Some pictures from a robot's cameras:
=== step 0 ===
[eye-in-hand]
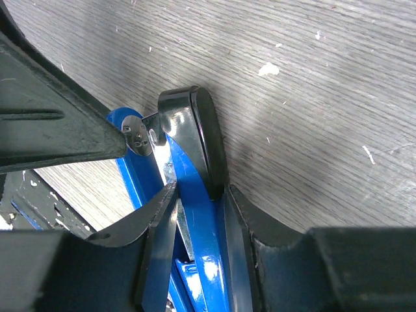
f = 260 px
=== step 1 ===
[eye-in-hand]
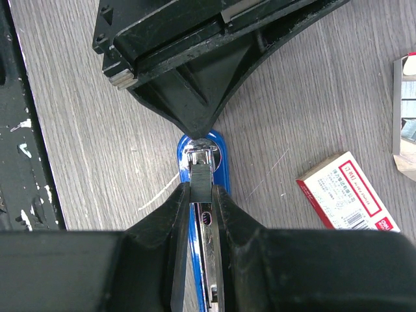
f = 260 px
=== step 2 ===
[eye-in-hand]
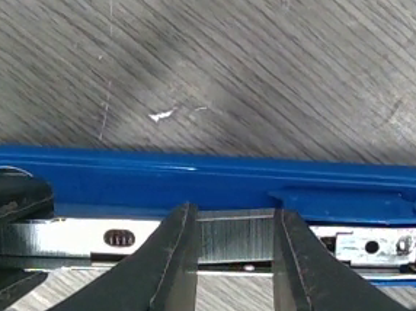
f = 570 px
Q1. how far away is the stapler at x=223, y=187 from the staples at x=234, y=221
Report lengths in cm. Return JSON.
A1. {"answer_cm": 1.8}

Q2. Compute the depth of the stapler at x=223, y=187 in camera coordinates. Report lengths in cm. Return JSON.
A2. {"answer_cm": 17.2}

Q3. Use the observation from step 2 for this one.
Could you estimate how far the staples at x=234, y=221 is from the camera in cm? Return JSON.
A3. {"answer_cm": 15.6}

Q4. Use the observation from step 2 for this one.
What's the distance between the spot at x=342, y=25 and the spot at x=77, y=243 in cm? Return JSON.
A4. {"answer_cm": 9.8}

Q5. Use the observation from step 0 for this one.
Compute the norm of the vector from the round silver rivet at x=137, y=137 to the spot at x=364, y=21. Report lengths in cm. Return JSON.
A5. {"answer_cm": 13.0}

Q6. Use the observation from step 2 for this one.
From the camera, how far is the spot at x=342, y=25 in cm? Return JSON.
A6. {"answer_cm": 16.4}

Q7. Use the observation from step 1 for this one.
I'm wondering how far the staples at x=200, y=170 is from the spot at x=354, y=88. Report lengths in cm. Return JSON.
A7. {"answer_cm": 12.9}

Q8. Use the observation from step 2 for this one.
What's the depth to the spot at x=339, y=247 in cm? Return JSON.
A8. {"answer_cm": 15.8}

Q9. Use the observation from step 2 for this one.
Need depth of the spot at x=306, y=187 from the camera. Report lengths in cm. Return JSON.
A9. {"answer_cm": 16.9}

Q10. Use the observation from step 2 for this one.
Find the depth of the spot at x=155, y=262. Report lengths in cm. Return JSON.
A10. {"answer_cm": 10.4}

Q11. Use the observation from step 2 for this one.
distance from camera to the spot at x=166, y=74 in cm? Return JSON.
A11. {"answer_cm": 17.6}

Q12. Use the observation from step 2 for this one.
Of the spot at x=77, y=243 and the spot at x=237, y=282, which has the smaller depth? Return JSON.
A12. {"answer": "spot at x=77, y=243"}

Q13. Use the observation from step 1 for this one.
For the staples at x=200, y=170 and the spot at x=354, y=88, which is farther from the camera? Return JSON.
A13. {"answer": "spot at x=354, y=88"}

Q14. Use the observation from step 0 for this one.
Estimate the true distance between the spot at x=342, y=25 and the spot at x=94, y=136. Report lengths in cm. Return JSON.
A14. {"answer_cm": 13.0}

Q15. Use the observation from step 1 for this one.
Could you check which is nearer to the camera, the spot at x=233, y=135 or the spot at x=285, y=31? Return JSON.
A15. {"answer": "spot at x=285, y=31"}

